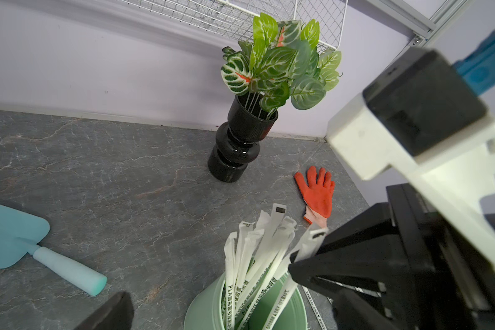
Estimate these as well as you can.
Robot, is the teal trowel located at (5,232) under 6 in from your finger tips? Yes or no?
No.

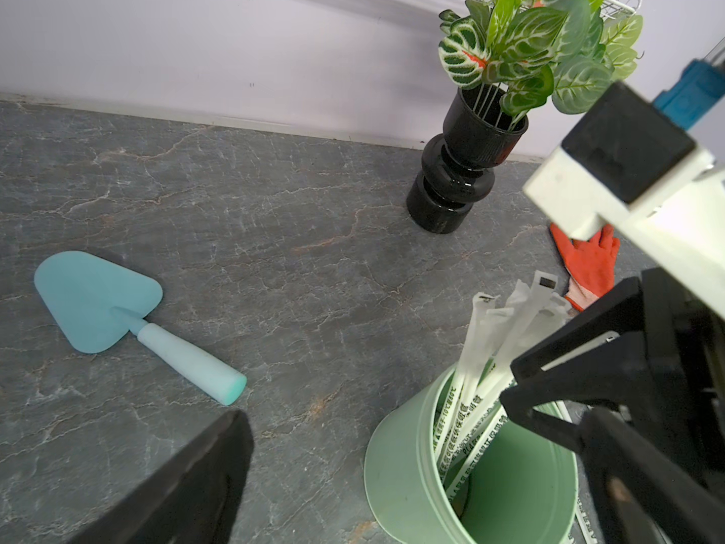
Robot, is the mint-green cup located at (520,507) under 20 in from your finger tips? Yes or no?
Yes.

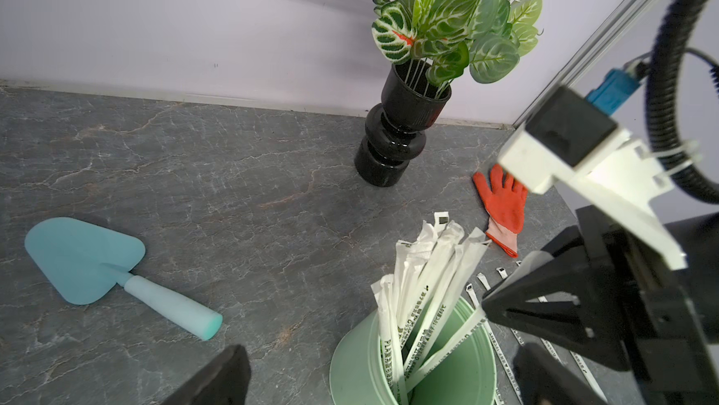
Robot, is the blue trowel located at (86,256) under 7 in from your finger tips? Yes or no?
No.

